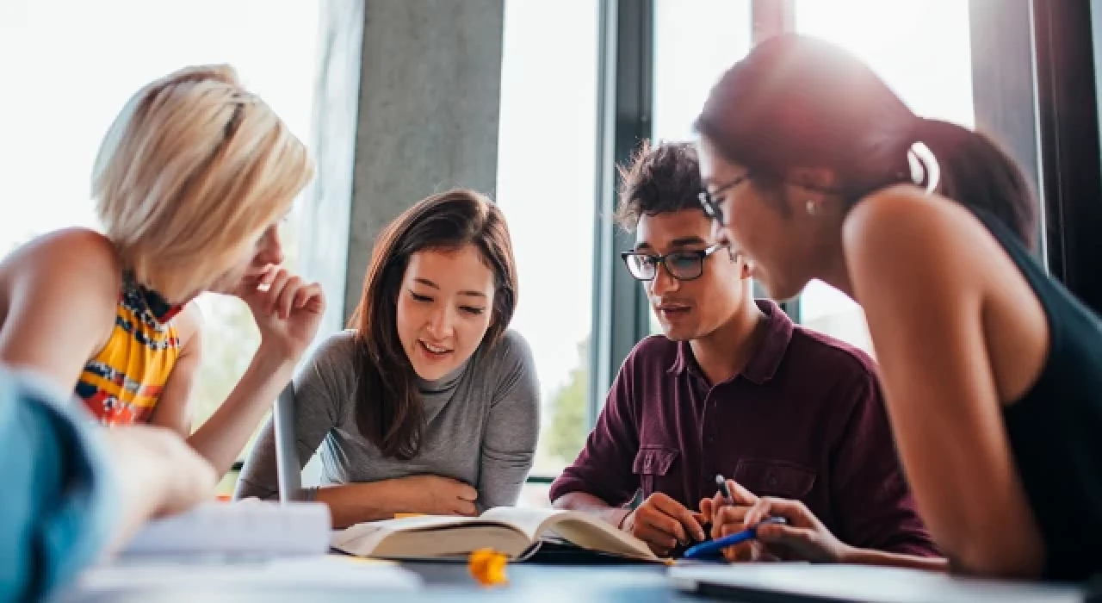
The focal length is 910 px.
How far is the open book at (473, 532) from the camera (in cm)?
108.8
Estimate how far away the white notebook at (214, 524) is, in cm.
87.4
